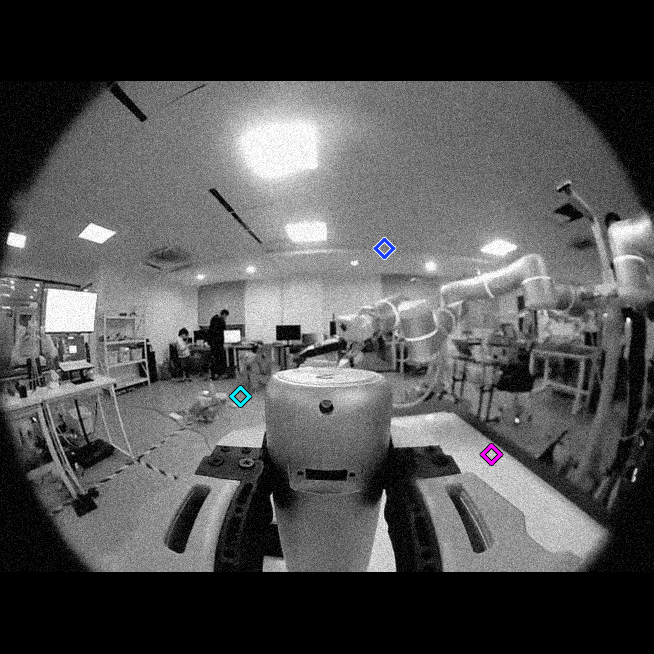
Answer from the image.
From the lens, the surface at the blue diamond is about 3.83 metres away.
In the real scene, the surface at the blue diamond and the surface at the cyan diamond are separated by 3.72 metres, point to point.
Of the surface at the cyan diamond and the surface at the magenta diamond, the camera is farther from the surface at the cyan diamond.
